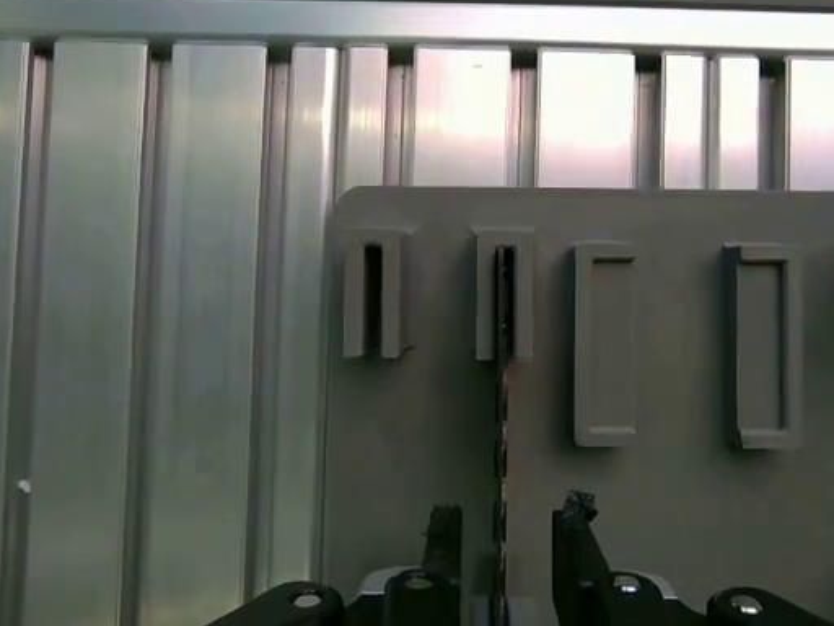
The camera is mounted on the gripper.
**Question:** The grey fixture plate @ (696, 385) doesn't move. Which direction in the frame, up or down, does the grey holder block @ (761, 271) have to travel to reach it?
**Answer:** Down.

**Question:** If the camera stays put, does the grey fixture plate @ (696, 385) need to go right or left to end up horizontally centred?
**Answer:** Left.

